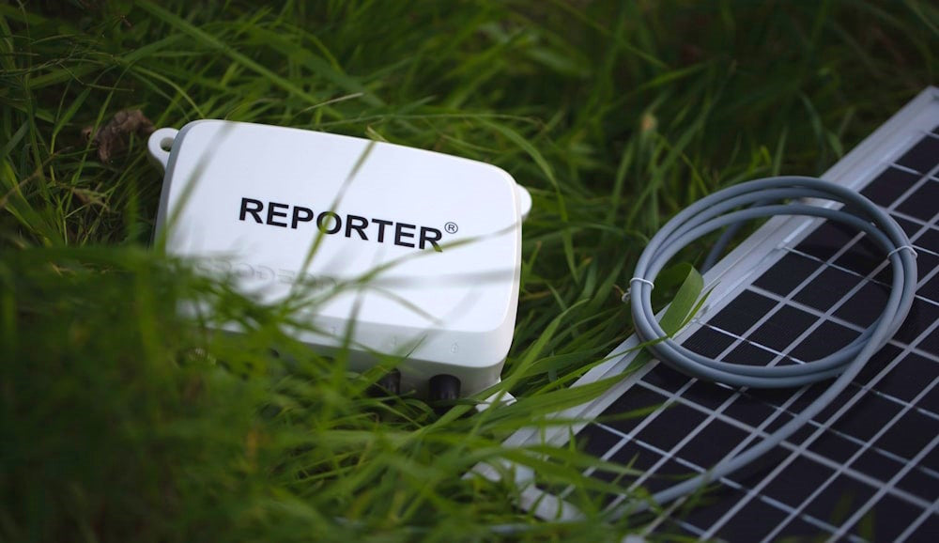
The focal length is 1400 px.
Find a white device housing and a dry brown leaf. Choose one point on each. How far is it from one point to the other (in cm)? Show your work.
White device housing: pixel (360, 236), depth ≈ 62.4 cm
Dry brown leaf: pixel (118, 132), depth ≈ 71.0 cm
Gap in the image plane ≈ 14.0 cm
Depth gap = 71.0 − 62.4 = 8.6 cm
Total distance = √(gap in the image plane² + depth gap²) = √(14.0² + 8.6²) = 16.4 cm
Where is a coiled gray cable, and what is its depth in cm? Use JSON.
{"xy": [769, 376], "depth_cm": 60.2}
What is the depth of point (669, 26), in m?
0.880
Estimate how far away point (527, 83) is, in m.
0.880
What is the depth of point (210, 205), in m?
0.619
